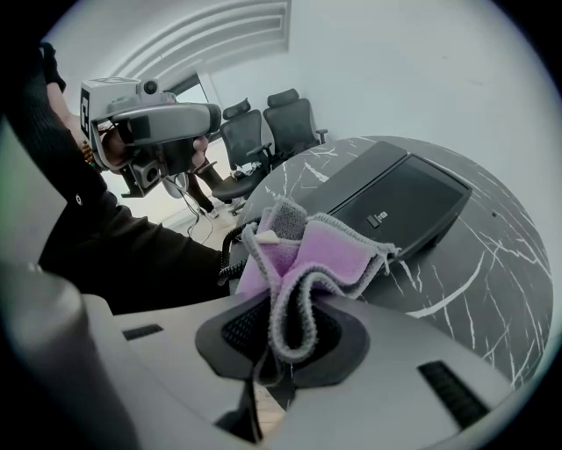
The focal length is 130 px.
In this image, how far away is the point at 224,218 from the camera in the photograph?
168.5cm

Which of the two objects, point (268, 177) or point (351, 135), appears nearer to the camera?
point (268, 177)

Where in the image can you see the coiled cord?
[225,248]

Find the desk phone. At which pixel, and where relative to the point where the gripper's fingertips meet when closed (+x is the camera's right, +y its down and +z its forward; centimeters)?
(399, 198), offset (10.4, -7.5, -1.7)

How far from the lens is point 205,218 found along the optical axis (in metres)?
1.849

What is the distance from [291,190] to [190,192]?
1.671m

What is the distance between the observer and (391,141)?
0.367m

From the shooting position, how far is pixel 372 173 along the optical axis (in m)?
0.116

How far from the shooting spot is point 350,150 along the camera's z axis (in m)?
0.371

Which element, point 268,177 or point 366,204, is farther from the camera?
point 268,177

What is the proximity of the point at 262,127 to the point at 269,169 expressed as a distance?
60.4 centimetres

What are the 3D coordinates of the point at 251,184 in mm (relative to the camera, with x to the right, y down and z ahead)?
(-271, -334, 1065)

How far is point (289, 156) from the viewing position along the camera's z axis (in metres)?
1.204

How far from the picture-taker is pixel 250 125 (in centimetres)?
112.6

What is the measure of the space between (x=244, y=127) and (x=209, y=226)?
129.2 centimetres

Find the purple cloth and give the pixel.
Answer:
[330,250]

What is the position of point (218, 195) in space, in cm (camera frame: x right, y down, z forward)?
(-61.4, -26.7, 115.0)

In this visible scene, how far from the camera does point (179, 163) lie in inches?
4.95

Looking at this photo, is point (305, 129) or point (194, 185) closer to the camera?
point (305, 129)

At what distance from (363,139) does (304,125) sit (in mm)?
1064
